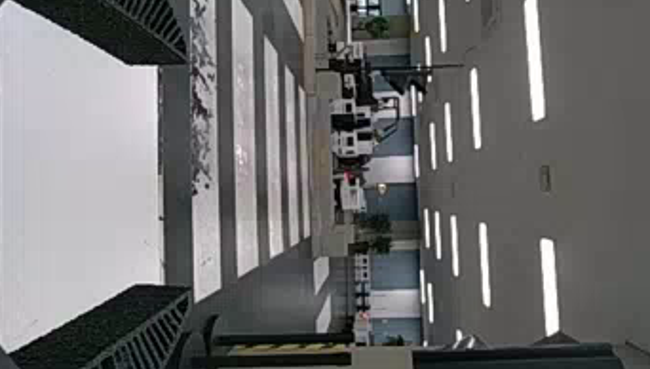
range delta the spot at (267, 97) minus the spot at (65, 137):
3.74 m
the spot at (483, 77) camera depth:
5.77 m
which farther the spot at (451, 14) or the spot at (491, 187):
the spot at (451, 14)
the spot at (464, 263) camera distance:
7.57 m
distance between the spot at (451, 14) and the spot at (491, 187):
3.72 m
